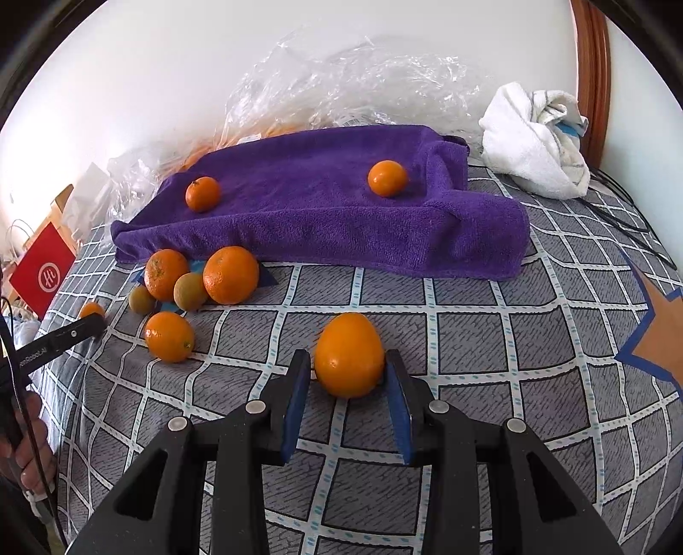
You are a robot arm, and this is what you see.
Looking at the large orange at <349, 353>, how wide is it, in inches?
1.2 in
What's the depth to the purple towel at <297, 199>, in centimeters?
23.6 cm
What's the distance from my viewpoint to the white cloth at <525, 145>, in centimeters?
18.0 cm
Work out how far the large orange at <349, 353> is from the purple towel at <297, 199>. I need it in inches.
7.1 in
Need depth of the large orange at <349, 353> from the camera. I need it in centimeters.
10.3 cm
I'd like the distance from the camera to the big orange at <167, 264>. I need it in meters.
0.164 m
